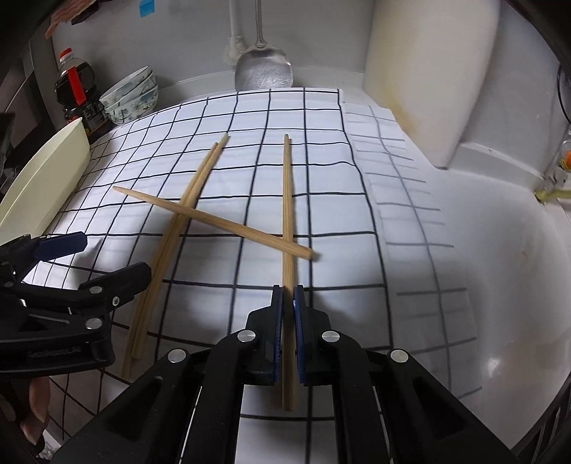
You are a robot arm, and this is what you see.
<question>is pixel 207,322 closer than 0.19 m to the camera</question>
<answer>Yes</answer>
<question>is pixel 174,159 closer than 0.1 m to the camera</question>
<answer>No</answer>
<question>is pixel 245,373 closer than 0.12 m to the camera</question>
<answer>Yes</answer>
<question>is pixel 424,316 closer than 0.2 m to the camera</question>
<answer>Yes</answer>
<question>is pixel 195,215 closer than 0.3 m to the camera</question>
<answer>Yes</answer>
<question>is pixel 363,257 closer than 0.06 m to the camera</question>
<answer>No</answer>
